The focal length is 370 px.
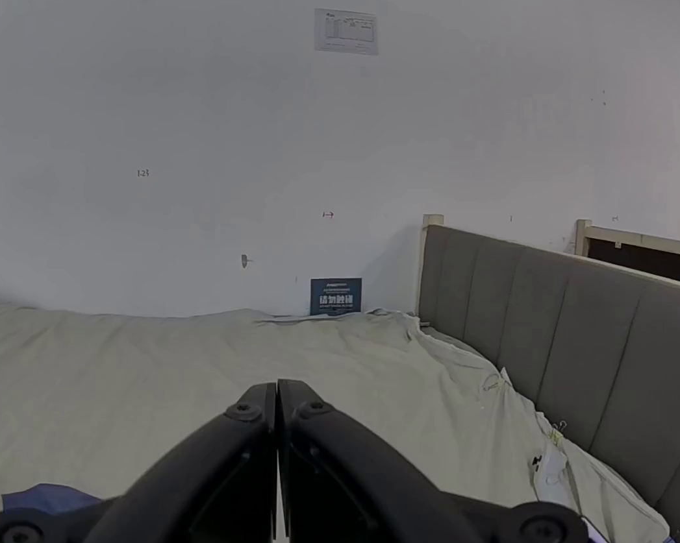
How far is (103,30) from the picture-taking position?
87.7cm

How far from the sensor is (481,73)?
1209 mm

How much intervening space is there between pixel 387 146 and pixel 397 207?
0.686ft

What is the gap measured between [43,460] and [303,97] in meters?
1.159

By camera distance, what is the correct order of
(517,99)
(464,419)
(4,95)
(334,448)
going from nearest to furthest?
(334,448)
(464,419)
(4,95)
(517,99)

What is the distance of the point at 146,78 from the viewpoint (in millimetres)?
959

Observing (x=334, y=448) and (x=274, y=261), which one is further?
(x=274, y=261)

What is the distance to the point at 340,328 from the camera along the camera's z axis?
1077 millimetres

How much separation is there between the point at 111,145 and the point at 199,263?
49.4 centimetres

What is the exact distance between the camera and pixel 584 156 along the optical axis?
1398mm

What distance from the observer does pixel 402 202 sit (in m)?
1.244

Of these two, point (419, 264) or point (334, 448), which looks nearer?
point (334, 448)

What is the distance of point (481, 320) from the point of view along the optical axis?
2.759ft

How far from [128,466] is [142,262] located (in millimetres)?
801

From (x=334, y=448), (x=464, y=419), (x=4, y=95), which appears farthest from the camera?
(x=4, y=95)

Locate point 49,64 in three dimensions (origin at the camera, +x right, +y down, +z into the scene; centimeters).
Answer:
(-98.9, -69.8, 85.2)

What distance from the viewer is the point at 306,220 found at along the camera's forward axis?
118.3 cm

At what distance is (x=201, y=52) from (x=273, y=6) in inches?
11.51

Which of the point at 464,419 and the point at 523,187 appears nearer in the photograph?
the point at 464,419

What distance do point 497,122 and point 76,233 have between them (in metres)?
1.575

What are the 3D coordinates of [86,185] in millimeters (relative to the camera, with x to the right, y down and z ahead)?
(-826, -268, 990)

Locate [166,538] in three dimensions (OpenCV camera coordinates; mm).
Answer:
(-26, 45, 46)

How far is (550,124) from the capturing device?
1.322 metres
